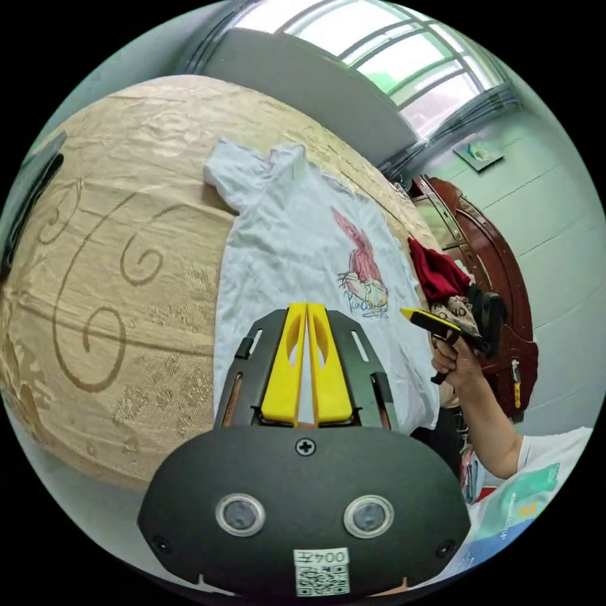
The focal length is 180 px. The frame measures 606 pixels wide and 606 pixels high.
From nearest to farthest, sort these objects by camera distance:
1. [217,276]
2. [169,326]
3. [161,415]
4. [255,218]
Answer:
[161,415]
[169,326]
[217,276]
[255,218]

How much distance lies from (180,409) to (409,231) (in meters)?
1.22

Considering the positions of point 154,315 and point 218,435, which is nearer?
point 218,435

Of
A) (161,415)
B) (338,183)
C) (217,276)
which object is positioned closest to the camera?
(161,415)

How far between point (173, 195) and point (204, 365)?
239 millimetres

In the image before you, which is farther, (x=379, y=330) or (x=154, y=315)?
(x=379, y=330)

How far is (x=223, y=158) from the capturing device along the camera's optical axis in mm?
255

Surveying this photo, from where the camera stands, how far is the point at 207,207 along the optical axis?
0.693ft

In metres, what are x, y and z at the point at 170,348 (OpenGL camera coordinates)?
(-0.129, -0.039, -0.140)

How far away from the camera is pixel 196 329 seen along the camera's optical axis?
0.530ft

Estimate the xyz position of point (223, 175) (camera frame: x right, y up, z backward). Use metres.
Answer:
(-0.132, 0.214, -0.221)

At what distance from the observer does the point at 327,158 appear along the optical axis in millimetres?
587

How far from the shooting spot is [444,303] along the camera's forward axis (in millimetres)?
615

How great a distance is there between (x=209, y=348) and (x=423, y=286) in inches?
31.28

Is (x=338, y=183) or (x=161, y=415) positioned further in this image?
(x=338, y=183)

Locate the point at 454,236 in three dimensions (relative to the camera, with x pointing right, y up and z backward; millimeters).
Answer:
(1308, 626, -1140)

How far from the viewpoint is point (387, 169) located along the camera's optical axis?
1666 mm

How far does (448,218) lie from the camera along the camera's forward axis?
1198 mm

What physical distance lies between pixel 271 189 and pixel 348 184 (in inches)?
17.93

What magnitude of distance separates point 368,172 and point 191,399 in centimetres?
139.9

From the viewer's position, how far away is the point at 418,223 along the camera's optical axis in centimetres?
124.9

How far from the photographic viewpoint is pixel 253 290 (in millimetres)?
213

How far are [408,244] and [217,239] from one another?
0.89 metres
